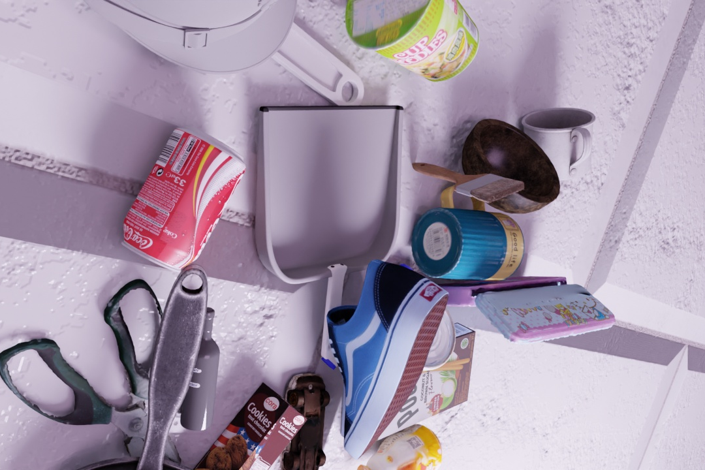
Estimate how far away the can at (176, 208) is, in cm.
47.7
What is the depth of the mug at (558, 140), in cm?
72.9
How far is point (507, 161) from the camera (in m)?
0.662
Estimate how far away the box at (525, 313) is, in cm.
73.0
